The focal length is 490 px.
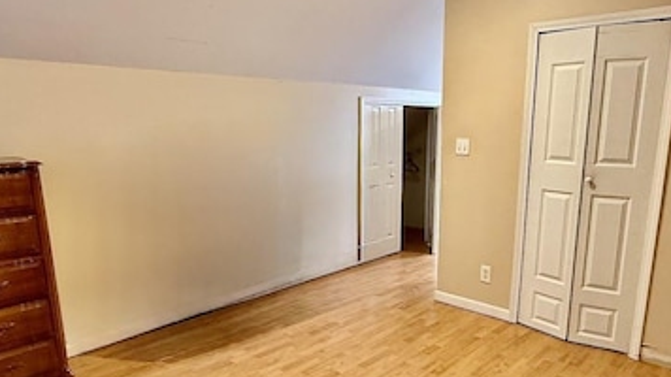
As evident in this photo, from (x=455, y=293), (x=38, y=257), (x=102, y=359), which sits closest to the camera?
(x=38, y=257)

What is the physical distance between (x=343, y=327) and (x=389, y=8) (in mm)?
2281

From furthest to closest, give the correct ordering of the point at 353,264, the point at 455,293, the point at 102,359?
the point at 353,264 > the point at 455,293 > the point at 102,359

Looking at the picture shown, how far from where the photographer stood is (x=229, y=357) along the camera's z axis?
2.85 metres

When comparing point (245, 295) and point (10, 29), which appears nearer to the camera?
point (10, 29)

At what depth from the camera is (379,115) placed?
4649mm

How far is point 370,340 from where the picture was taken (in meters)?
2.98

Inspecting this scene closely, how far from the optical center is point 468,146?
3274mm

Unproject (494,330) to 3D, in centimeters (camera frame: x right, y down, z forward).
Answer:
(106, 94, 304)

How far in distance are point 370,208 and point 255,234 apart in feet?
4.24

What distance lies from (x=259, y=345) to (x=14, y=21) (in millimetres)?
2043

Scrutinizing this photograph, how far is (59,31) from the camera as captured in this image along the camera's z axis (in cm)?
261

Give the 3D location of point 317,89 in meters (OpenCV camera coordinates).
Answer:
(-0.12, -0.79, 4.09)

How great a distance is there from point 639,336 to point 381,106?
2937 millimetres

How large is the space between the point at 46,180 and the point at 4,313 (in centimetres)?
80

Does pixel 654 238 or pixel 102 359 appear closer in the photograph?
pixel 654 238

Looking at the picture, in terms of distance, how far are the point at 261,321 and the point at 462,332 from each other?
138 cm

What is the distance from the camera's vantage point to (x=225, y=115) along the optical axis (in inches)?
140

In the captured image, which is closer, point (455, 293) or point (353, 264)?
point (455, 293)

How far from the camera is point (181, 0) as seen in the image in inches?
108

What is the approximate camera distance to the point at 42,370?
7.77 feet

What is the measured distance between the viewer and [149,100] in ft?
10.4

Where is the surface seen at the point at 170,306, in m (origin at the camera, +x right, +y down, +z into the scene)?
(-1.09, 0.81, 3.38)
